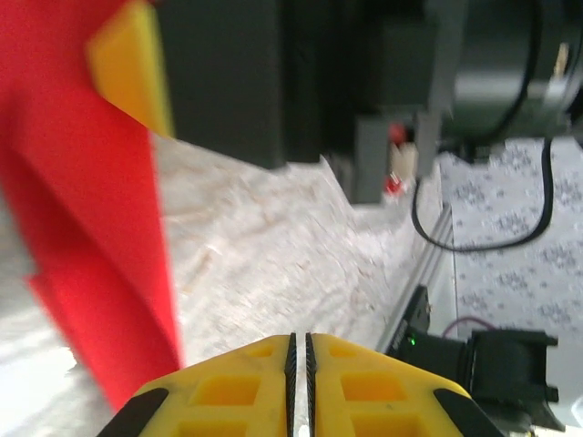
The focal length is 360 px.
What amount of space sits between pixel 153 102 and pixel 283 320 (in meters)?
0.155

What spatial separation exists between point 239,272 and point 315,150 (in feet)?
0.309

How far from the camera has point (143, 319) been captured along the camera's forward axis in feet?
0.445

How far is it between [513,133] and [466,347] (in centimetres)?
31.1

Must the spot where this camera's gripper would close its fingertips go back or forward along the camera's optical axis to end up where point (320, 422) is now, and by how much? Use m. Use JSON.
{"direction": "back", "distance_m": 0.037}

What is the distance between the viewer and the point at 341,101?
102 mm

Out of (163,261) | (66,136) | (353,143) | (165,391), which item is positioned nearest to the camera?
(165,391)

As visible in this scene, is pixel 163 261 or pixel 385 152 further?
pixel 163 261

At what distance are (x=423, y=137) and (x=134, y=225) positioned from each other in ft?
0.338

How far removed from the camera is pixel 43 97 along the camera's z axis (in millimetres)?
106

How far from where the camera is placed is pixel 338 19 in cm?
9.5

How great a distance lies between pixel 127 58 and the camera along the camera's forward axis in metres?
0.099

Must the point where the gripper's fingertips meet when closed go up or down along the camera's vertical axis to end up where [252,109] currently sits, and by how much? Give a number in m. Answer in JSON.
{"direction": "up", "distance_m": 0.066}

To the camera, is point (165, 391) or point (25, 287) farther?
point (25, 287)

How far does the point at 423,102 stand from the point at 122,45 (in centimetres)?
8.2

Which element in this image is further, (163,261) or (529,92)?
(163,261)

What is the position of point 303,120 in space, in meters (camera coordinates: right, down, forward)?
(0.002, -0.029, 0.107)

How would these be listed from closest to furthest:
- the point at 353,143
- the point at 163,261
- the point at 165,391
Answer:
the point at 165,391 < the point at 353,143 < the point at 163,261

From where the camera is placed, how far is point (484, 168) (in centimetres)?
57.1

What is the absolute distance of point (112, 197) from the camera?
0.406 ft

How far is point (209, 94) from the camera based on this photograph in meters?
0.098

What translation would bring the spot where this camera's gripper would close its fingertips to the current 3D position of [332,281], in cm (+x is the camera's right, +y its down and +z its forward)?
(2.7, 1.2, 17.7)

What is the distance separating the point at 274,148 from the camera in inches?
4.12

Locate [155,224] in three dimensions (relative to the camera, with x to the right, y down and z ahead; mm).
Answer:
(-55, 2, 138)

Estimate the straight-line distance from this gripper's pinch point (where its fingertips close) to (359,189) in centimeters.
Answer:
4.5

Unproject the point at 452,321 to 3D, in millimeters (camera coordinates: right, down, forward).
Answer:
(301, 198, 684)

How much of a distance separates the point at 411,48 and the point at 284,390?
73mm
